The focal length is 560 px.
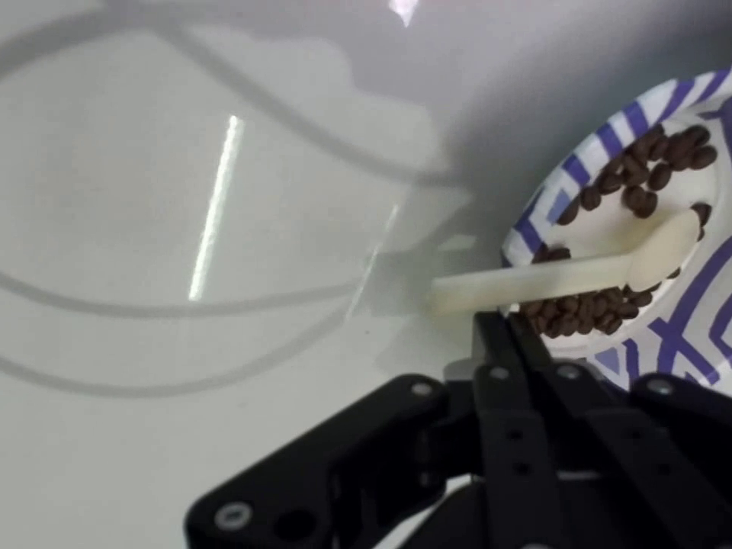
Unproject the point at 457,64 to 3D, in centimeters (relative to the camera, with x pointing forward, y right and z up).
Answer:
(16.2, 2.7, 6.1)

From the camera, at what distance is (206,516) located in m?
0.087

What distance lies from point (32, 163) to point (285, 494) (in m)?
0.124

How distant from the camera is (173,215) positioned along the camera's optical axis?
0.577 ft

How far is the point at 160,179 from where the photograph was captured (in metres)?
0.168

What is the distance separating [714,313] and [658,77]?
0.329 feet

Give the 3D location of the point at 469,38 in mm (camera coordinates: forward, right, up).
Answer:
(159, 30, 68)

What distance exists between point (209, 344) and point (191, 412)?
39mm

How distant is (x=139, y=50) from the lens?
14.7 cm

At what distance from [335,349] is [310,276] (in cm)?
3.9

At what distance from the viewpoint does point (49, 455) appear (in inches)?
9.15

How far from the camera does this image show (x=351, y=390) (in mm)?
241

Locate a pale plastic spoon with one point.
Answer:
(553, 280)

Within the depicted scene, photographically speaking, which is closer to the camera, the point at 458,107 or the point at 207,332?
the point at 458,107

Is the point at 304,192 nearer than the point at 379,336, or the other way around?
the point at 304,192

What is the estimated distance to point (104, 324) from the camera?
197mm

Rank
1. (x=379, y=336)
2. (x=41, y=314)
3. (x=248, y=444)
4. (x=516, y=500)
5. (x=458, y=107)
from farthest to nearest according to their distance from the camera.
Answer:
(x=248, y=444) > (x=379, y=336) > (x=41, y=314) > (x=458, y=107) > (x=516, y=500)

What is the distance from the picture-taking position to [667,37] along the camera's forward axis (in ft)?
0.558
